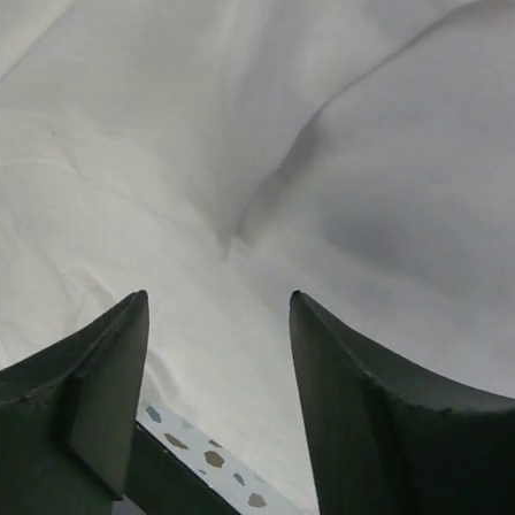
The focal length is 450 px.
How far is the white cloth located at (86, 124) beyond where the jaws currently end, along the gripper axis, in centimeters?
8 cm.
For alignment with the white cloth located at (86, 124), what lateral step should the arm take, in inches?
2 in to the left, more or less.
